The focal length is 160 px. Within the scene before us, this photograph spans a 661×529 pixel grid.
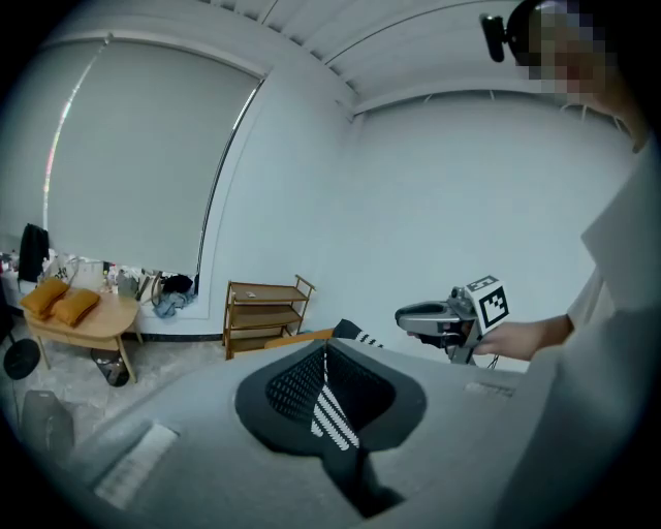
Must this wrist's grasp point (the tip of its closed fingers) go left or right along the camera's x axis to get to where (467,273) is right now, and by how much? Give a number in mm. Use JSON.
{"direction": "right", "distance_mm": 868}

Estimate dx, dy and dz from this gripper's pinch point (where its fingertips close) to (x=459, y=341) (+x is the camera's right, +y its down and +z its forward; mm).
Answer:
(214, 81, 94)

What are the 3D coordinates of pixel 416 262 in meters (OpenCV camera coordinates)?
(0.632, -0.004, 1.042)

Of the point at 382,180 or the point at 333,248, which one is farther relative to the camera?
the point at 333,248

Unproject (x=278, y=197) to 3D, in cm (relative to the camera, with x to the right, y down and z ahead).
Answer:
(-46.9, -59.6, 129.8)

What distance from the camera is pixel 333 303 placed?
1.51 m

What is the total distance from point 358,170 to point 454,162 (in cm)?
93.4

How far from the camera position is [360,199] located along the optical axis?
4.744 feet

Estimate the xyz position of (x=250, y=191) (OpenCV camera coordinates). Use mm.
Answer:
(-658, -595, 1127)

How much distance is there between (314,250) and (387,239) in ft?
2.76

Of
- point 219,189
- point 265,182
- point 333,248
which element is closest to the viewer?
point 219,189

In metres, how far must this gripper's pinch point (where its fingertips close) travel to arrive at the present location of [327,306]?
1.50

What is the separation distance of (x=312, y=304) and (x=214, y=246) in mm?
1146

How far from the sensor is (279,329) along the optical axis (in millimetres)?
1724

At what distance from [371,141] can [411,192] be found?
0.88m

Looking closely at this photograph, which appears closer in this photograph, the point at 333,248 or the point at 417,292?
the point at 417,292

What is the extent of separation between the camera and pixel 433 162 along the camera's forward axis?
0.99 metres

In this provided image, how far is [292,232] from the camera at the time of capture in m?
1.50

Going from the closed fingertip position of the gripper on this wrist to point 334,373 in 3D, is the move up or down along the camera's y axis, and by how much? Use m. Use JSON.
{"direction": "down", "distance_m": 0.021}

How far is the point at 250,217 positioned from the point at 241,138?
0.65 metres

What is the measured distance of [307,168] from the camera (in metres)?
1.37

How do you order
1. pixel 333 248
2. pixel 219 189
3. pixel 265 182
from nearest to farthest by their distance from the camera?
pixel 219 189 → pixel 265 182 → pixel 333 248

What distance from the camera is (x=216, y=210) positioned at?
1003 millimetres

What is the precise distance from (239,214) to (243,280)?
599 mm

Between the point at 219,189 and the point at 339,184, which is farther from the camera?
the point at 339,184

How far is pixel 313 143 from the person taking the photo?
1301mm

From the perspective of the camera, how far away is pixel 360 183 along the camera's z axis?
1.47 meters
